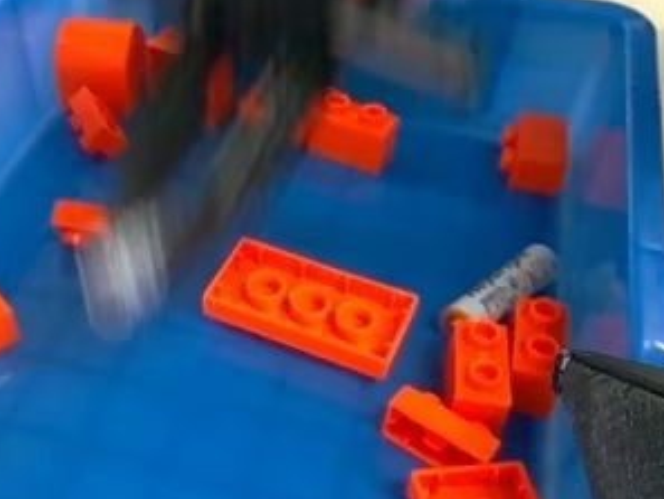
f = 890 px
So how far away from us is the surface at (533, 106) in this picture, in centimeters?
35.4 centimeters.

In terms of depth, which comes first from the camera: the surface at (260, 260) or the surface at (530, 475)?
The surface at (530, 475).

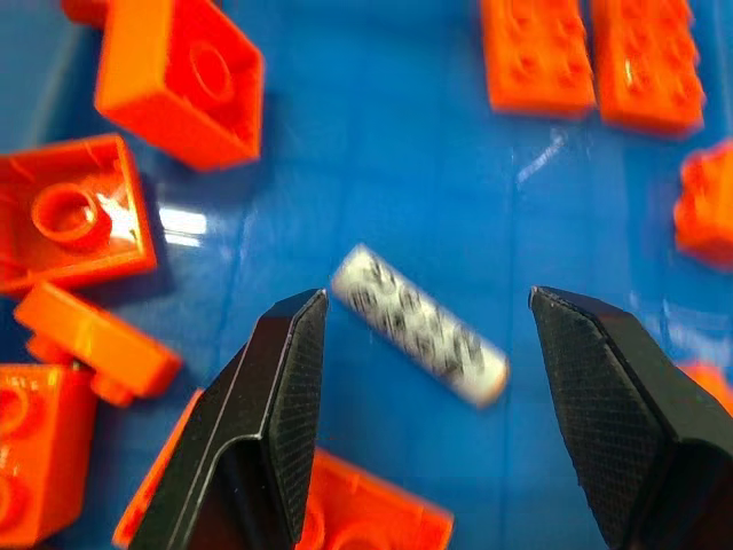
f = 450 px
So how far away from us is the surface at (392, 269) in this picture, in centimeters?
13.1 centimeters.

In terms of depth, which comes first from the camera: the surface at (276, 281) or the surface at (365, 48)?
The surface at (276, 281).

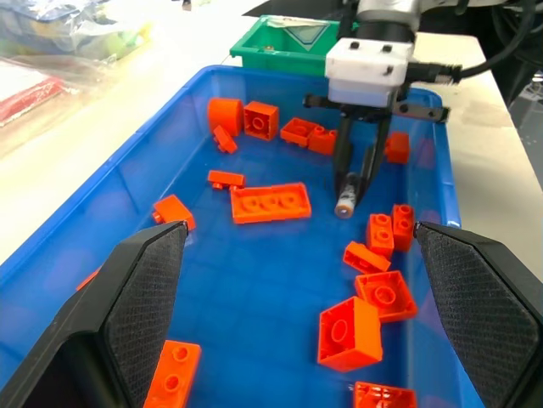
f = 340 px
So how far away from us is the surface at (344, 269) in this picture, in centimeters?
23.5 centimeters.

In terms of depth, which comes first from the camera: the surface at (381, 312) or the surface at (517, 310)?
The surface at (517, 310).

